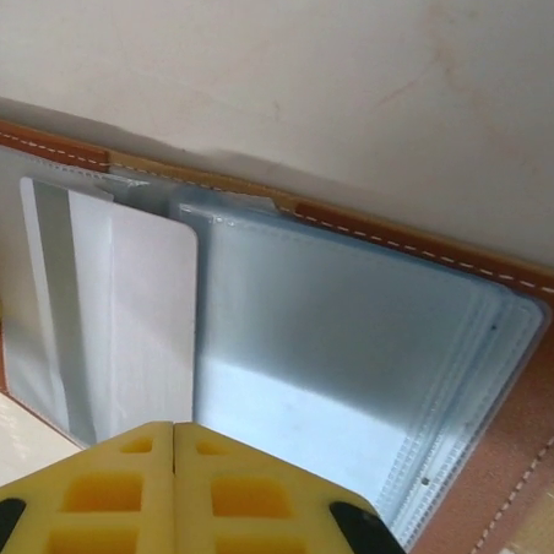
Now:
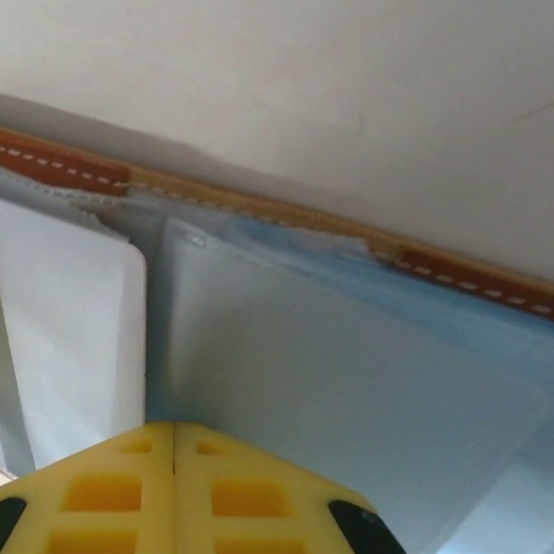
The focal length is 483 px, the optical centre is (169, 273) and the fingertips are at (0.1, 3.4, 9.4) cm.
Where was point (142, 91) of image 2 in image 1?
[127, 95]
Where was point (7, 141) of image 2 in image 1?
[28, 136]
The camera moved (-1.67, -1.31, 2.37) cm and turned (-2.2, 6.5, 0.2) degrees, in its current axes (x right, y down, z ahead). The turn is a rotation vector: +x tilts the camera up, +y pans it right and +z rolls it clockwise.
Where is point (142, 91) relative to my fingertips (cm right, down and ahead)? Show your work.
Match in image 1: (127, 95)
Lens distortion: small
Without the rotation = (127, 95) rotated by (2.2, -6.5, -0.2) degrees = (69, 71)
Disparity in x = 69 - 142 = -73 px
Pixels from centre = 69 - 169 = -100 px
Depth = (focal length × move right - pixels from centre × move ahead) / disparity = (483 × (-1.67) - (-100) × 2.37) / (-73) = (-806.61 - (-237)) / (-73) = -569.61 / (-73) = 7.8 cm
Right of the camera = (x - centre x) × depth / focal length = (142 - 169) × 7.8 / 483 = -0.4 cm
Down from the camera = (y - centre y) × depth / focal length = (91 - 273) × 7.8 / 483 = -2.9 cm
Offset = (right, down, depth) - fingertips = (-0.4, -2.9, 7.8) - (0.1, 3.4, 9.4) = (-0.5, -6.3, -1.6) cm
Would the fingertips close on that exact spot? no
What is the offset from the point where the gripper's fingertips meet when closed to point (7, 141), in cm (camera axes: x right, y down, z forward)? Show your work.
Match in image 1: (28, 136)
Lens distortion: small
Without the rotation = (28, 136) rotated by (2.2, -6.5, -0.2) degrees = (-36, 110)
Disparity in x = -36 - 7 = -43 px
Pixels from centre = -36 - 169 = -205 px
Depth = (focal length × move right - pixels from centre × move ahead) / disparity = (483 × (-1.67) - (-205) × 2.37) / (-43) = (-806.61 - (-485.85)) / (-43) = -320.76 / (-43) = 7.5 cm
Right of the camera = (x - centre x) × depth / focal length = (7 - 169) × 7.5 / 483 = -2.5 cm
Down from the camera = (y - centre y) × depth / focal length = (141 - 273) × 7.5 / 483 = -2.0 cm
Offset = (right, down, depth) - fingertips = (-2.5, -2.0, 7.5) - (0.1, 3.4, 9.4) = (-2.6, -5.4, -1.9) cm
Would the fingertips close on that exact spot? no
